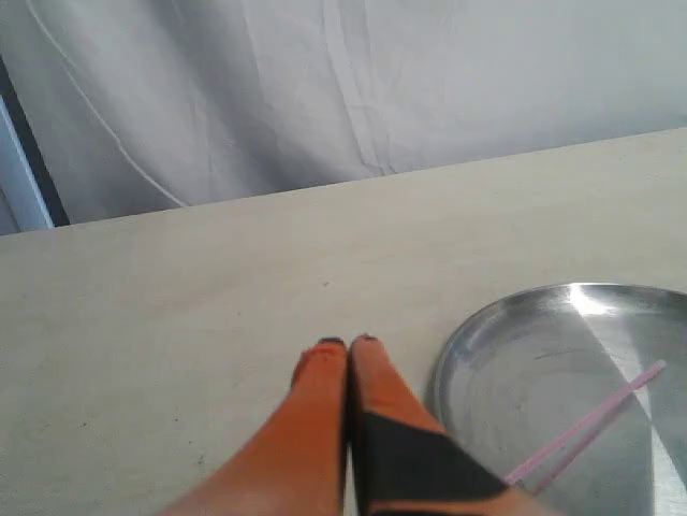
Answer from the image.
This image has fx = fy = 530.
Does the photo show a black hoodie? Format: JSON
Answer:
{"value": false}
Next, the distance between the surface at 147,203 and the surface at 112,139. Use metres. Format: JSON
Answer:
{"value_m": 0.092}
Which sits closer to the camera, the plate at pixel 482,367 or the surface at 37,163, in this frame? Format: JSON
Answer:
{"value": "plate at pixel 482,367"}
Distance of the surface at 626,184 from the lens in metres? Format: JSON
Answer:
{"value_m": 0.599}
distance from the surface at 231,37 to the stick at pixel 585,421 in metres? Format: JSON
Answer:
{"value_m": 0.531}
